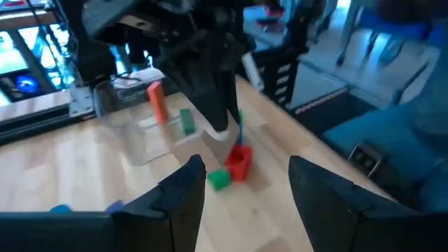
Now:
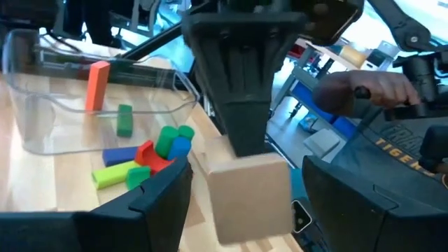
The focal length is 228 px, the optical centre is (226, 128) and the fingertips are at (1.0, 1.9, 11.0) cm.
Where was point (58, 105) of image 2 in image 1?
[136, 128]
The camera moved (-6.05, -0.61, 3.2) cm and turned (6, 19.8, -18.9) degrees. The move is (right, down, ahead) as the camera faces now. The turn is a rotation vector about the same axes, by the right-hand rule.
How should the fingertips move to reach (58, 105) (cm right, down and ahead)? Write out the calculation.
In image 1: (136, 128)
Lens distortion: small
Without the rotation = (136, 128) rotated by (-6, -19.8, 18.9) degrees = (30, 103)
Disparity in x = 30 - 58 = -28 px
Pixels from centre = 30 - 226 = -196 px
Depth = (focal length · move right - pixels from centre · move ahead) / disparity = (228 · (-6.05) - (-196) · 3.2) / (-28) = (-1379.4 - (-627.2)) / (-28) = -752.2 / (-28) = 26.9 cm
Right of the camera ≈ -20.1 cm
Down from the camera ≈ -2.8 cm
Offset = (right, down, depth) - fingertips = (-20.1, -2.8, 26.9) - (1.0, 1.9, 11.0) = (-21.1, -4.7, 15.9) cm
Between the fingers? no
